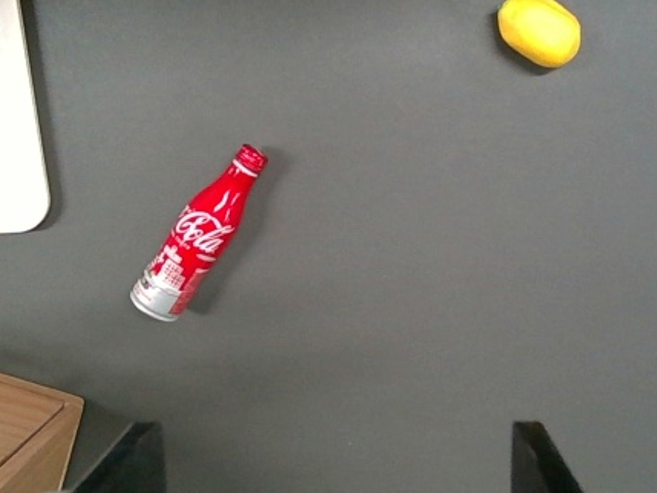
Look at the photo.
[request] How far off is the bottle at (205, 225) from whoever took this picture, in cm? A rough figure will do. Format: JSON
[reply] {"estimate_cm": 54}
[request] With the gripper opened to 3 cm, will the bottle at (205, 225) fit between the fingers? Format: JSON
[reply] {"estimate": false}
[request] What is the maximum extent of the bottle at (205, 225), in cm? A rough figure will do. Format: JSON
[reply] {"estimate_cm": 19}
